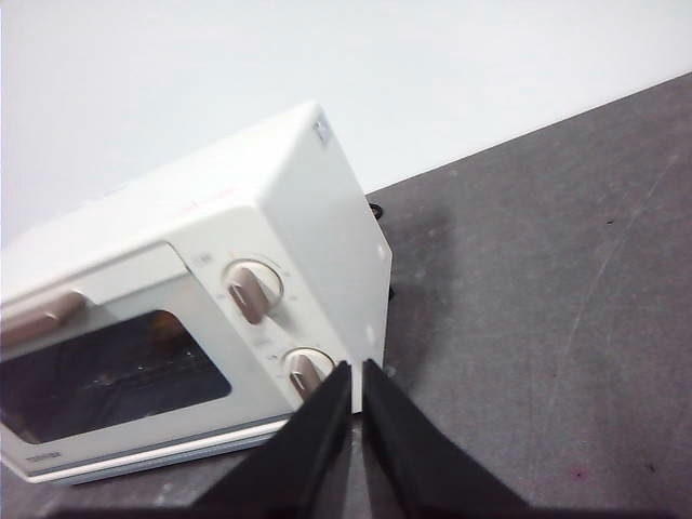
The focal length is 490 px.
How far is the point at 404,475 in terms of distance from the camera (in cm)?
7.2

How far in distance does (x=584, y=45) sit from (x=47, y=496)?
0.794m

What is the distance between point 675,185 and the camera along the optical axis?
1.499 ft

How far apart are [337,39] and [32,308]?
0.503m

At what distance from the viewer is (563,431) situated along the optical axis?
11.93 inches

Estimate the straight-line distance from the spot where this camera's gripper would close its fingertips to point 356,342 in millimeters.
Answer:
217

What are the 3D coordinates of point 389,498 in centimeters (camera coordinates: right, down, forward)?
(0.6, 4.1, 8.2)

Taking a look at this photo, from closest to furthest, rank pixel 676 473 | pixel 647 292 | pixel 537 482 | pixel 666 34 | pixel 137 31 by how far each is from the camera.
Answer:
pixel 676 473 < pixel 537 482 < pixel 647 292 < pixel 666 34 < pixel 137 31

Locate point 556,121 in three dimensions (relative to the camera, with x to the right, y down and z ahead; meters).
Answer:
(0.283, -0.191, 0.687)

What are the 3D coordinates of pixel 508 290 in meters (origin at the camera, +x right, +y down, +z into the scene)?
(0.137, 0.029, 0.434)

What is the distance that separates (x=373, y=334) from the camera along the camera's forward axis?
0.377m

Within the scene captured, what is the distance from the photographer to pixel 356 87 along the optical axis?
0.685 m

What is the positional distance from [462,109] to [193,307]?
1.683 feet

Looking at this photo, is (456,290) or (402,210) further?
(402,210)

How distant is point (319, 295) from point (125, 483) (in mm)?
287

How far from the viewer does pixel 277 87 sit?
69.5cm

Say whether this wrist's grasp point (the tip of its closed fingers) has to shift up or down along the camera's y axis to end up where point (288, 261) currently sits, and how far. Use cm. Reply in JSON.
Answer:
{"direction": "up", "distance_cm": 2.8}

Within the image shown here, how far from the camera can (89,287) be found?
0.315 m

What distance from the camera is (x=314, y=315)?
1.006ft

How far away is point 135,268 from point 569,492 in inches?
11.23

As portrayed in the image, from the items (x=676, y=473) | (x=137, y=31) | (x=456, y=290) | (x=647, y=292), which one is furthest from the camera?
(x=137, y=31)

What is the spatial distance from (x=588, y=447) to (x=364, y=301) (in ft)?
0.582

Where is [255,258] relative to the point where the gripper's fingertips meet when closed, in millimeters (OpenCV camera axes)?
(-59, -29, 164)

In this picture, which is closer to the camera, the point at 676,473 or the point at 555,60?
the point at 676,473

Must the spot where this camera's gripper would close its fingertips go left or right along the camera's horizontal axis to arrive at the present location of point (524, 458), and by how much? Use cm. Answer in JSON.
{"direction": "right", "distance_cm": 10.3}

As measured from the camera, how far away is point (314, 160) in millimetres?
371

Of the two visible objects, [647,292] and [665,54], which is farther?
[665,54]
